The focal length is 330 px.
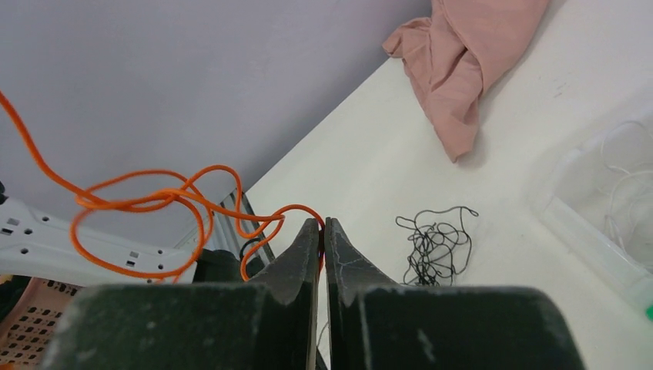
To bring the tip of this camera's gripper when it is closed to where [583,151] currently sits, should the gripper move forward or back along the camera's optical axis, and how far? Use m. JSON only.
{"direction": "forward", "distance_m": 0.146}

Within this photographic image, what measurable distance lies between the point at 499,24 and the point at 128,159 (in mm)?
658

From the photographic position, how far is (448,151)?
42.8 cm

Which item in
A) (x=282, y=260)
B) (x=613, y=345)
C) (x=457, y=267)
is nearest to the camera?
(x=282, y=260)

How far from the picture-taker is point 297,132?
2.379 ft

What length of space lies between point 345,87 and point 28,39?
0.53 m

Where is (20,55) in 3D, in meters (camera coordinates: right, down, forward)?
(-0.432, -0.186, 0.469)

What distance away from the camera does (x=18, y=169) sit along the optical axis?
1.759 feet

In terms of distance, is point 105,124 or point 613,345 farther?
point 105,124

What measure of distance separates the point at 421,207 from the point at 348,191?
0.428ft

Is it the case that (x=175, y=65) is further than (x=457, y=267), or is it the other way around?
(x=175, y=65)

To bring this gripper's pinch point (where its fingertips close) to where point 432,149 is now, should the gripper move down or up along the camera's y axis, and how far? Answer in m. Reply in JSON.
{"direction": "up", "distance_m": 0.071}

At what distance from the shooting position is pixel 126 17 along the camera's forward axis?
1.635ft

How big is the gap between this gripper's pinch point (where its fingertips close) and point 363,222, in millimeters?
343

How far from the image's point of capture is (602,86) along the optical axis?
39.9 cm

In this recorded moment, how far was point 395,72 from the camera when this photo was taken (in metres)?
0.64

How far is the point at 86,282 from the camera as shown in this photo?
13.14 inches

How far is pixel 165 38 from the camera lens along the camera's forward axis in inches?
21.01

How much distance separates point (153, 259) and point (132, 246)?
26 millimetres

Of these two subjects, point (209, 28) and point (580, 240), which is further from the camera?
point (209, 28)

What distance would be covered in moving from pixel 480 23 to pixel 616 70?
7.59 inches

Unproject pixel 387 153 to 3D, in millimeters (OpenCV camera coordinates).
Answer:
(101, -53, 535)

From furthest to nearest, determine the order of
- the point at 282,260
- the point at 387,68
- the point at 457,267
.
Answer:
the point at 387,68 → the point at 457,267 → the point at 282,260

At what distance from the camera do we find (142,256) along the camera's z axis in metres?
0.36

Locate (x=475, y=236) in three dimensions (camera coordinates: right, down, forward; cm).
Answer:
(17.5, 5.8, 38.5)

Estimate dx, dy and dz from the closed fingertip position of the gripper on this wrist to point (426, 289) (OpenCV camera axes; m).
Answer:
(0.012, -0.006, -0.115)

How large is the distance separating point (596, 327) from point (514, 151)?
0.21 metres
